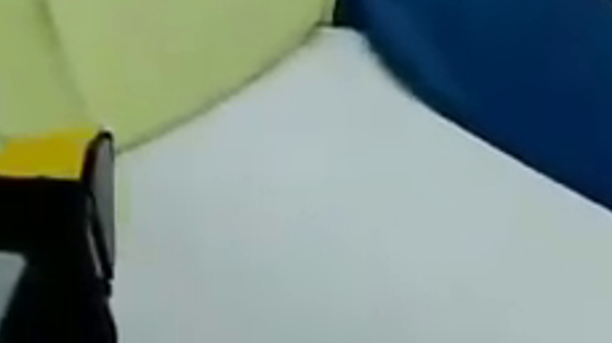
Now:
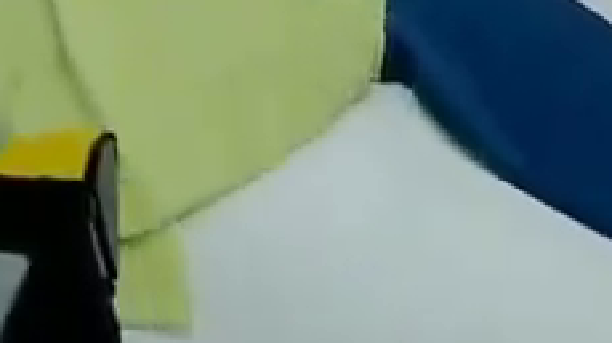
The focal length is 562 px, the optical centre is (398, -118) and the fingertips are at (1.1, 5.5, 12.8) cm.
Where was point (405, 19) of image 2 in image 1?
out of view
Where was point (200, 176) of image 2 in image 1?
[156, 113]
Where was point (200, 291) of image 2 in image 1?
[143, 221]
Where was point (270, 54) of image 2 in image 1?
[234, 3]
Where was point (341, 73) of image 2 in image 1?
[301, 18]
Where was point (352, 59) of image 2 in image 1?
[313, 7]
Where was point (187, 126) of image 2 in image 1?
[151, 68]
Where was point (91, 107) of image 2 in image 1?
[74, 74]
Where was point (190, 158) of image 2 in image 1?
[149, 96]
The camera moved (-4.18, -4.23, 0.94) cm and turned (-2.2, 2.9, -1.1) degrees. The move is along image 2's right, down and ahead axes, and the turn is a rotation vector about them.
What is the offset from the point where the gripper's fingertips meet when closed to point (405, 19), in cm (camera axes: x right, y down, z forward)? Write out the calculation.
In image 1: out of view, so can't triangulate
Depth by eye: about 33.3 cm
Right of the camera: about 0.5 cm
Down from the camera: about 8.3 cm
From the fingertips = (right, down, depth) - fingertips = (0.5, 8.3, 33.3) - (1.1, 5.5, 12.8) = (-0.6, 2.8, 20.5) cm
Is that point where the fingertips would close? no
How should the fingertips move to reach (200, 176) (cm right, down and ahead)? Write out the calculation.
In image 1: (156, 113)
Lens distortion: too large to triangulate
Depth by eye: about 24.4 cm
Right of the camera: about -10.0 cm
Down from the camera: about 14.9 cm
From the fingertips = (right, down, depth) - fingertips = (-10.0, 14.9, 24.4) - (1.1, 5.5, 12.8) = (-11.1, 9.4, 11.6) cm
Is that point where the fingertips would close? no
